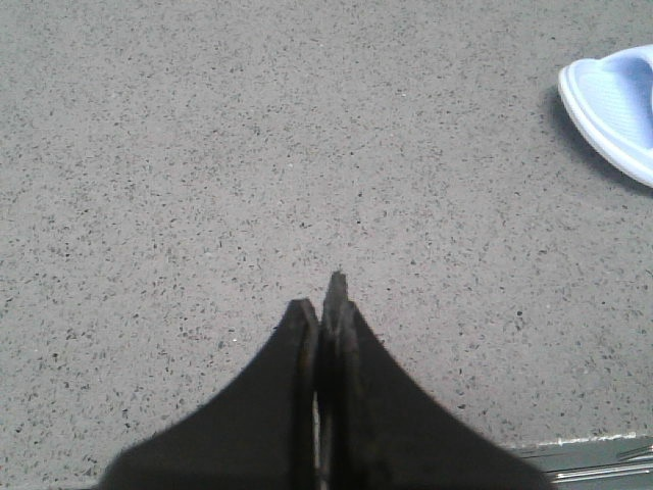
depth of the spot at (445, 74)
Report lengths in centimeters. The camera is 36.2cm from the spot at (445, 74).
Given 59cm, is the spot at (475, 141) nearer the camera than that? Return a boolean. true
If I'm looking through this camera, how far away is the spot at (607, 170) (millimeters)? Estimated at 313mm.
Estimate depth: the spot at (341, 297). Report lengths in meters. It's about 0.123m away.
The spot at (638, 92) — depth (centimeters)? Around 32.0cm.
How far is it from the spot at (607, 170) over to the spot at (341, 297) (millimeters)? Looks like 260mm.
